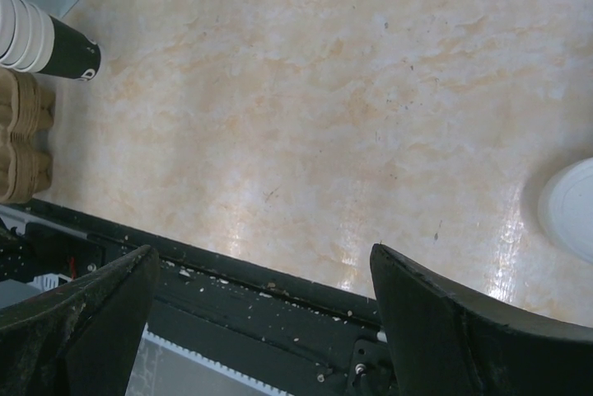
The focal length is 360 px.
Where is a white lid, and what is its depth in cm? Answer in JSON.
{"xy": [580, 205], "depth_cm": 29.3}
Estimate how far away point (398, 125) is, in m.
0.389
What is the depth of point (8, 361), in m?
0.063
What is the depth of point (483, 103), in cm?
35.5
